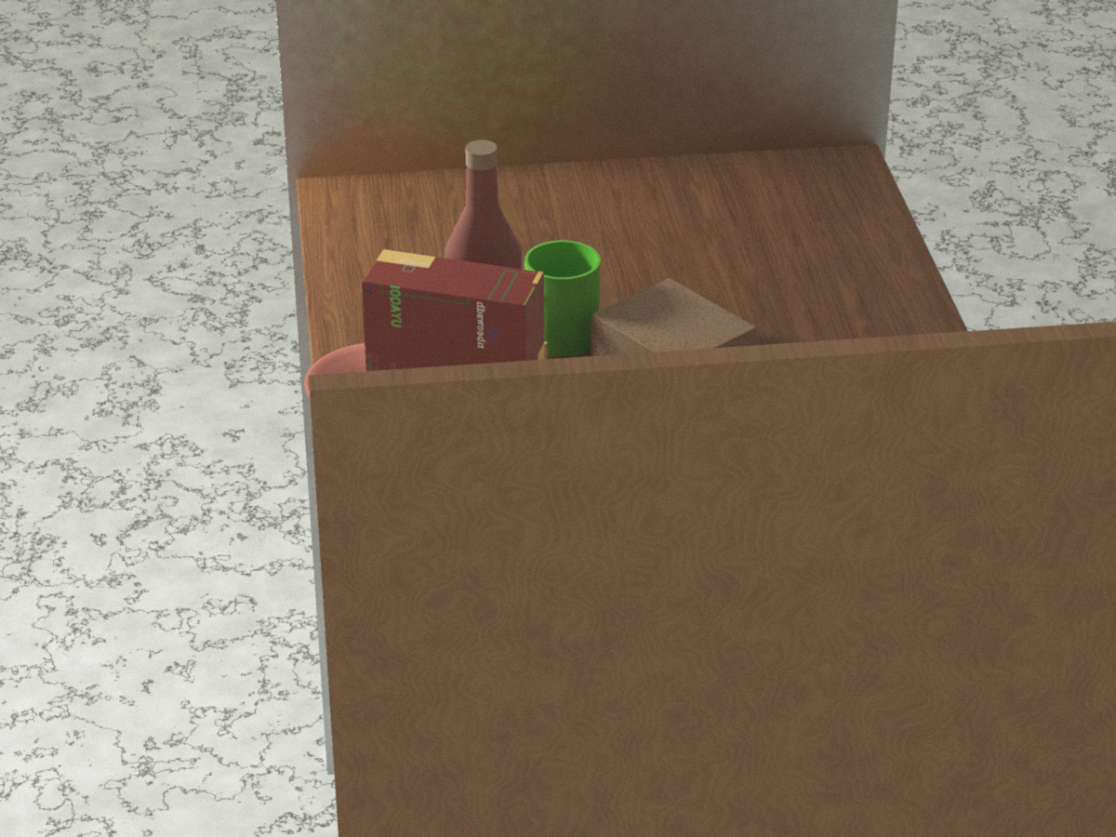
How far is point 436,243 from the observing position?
286.8 cm

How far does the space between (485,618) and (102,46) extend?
3776mm

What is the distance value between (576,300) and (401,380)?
2.916ft

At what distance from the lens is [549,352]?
2.673 m

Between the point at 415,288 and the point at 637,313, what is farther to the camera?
the point at 637,313

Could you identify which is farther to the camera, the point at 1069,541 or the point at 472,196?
the point at 472,196

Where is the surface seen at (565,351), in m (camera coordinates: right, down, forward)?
(0.008, -0.071, 2.670)

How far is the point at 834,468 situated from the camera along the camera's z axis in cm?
184.7

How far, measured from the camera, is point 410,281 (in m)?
2.352

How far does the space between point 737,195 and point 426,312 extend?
28.07 inches

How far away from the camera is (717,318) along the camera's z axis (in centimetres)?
262.8

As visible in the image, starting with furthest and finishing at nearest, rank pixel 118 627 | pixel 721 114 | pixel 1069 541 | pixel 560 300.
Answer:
pixel 118 627 > pixel 721 114 > pixel 560 300 > pixel 1069 541

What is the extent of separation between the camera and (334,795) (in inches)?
137.33

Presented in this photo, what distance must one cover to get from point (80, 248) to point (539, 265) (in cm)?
221.1

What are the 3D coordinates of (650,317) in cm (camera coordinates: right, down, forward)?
(9.6, -10.5, 263.0)

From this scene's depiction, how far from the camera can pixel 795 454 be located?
1836 mm

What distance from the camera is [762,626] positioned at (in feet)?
6.308

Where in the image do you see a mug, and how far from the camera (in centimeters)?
(567, 293), 263.0 centimeters
